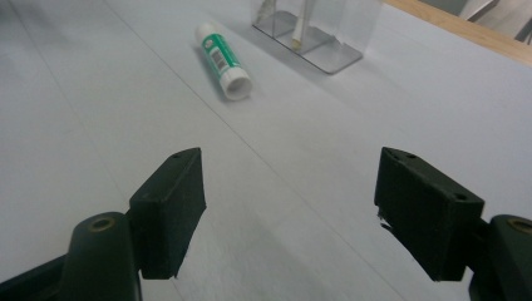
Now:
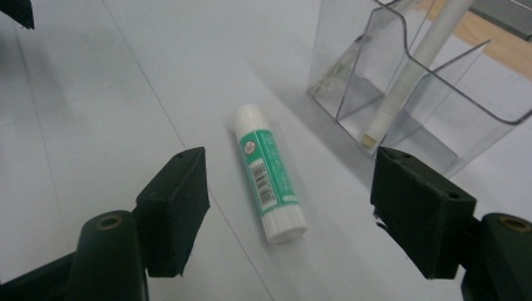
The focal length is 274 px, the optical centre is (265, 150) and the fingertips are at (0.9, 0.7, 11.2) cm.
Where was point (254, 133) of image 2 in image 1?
[211, 35]
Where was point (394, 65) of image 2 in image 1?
out of view
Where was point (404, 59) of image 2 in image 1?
out of view
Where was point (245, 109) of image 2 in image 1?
[203, 24]
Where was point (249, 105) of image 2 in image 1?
[205, 23]
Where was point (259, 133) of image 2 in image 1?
[214, 35]
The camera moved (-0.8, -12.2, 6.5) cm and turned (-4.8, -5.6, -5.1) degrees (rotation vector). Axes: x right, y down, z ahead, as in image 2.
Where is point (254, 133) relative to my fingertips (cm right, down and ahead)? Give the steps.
Match in image 1: (211, 35)
Lens distortion: small
Without the rotation = (211, 35) rotated by (4.8, 5.6, 5.1) degrees = (248, 5)
Shift in y = 5 − 133 = -128 px
Pixels from centre = 5 − 150 = -145 px
Depth = (focal length × move down − pixels from centre × move ahead) / shift = (274 × (-12.2) − (-145) × 6.5) / (-128) = (-3342.8 − (-942.5)) / (-128) = -2400.3 / (-128) = 18.8 cm
Right of the camera = (x − centre x) × depth / focal length = (254 − 265) × 18.8 / 274 = -0.8 cm
Down from the camera = (y − centre y) × depth / focal length = (133 − 150) × 18.8 / 274 = -1.2 cm
Offset = (right, down, depth) − fingertips = (-0.8, -1.2, 18.8) − (0.9, 0.7, 11.2) = (-1.7, -1.9, 7.6) cm
Would the fingertips close on that exact spot? no
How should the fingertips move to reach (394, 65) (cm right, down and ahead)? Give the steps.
Match in image 1: out of view, so can't triangulate
Estimated depth ≈ 14.7 cm
Right of the camera = (x − centre x) × depth / focal length = (394 − 265) × 14.7 / 274 = 6.9 cm
Down from the camera = (y − centre y) × depth / focal length = (65 − 150) × 14.7 / 274 = -4.6 cm
Offset = (right, down, depth) − fingertips = (6.9, -4.6, 14.7) − (0.9, 0.7, 11.2) = (6.0, -5.3, 3.5) cm
Would the fingertips close on that exact spot? no
